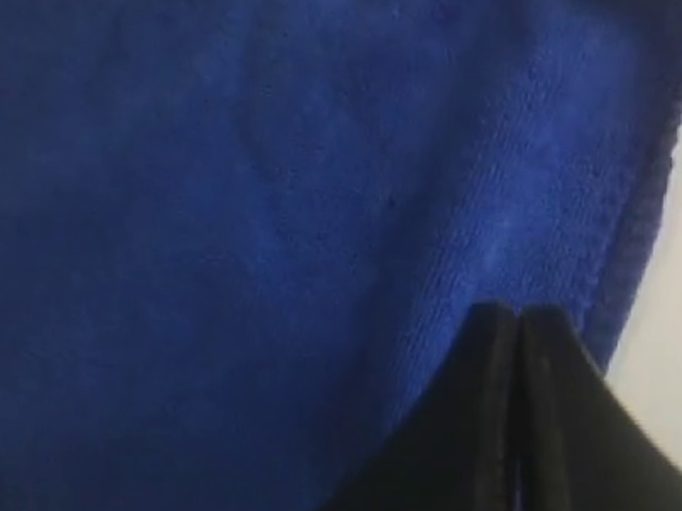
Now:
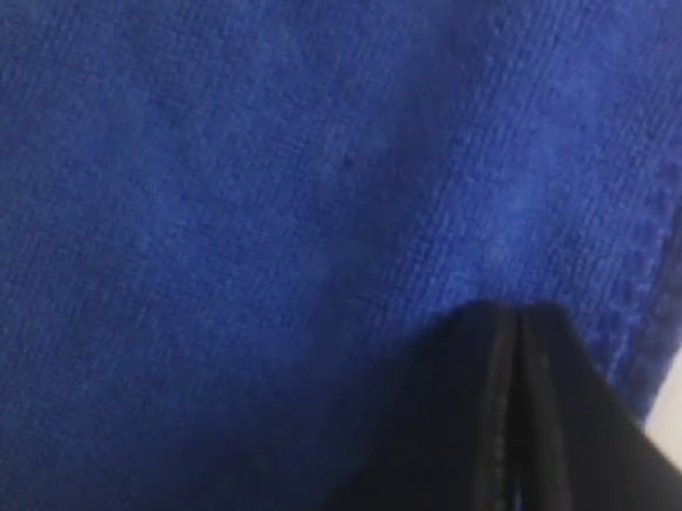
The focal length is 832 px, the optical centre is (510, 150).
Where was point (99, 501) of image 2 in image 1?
[247, 451]
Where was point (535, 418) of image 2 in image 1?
on the gripper
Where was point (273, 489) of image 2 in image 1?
[369, 439]
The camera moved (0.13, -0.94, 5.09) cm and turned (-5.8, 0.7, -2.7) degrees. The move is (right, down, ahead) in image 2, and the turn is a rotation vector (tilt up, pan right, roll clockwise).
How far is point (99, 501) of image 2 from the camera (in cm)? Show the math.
Match in image 1: (247, 451)
Lens distortion: small
Corrected for the turn = (247, 451) rotated by (5.8, -0.7, 2.7) degrees = (232, 347)
Disparity in y = 347 - 501 = -154 px
Pixels from centre = 347 - 150 = 197 px
Depth = (focal length * move down - pixels from centre * move ahead) / disparity = (832 * (-0.94) - 197 * 5.09) / (-154) = (-782.08 - 1002.73) / (-154) = -1784.81 / (-154) = 11.6 cm
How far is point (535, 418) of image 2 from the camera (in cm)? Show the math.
Match in image 1: it moves with the camera, so can't triangulate
Estimated depth ≈ 8.7 cm
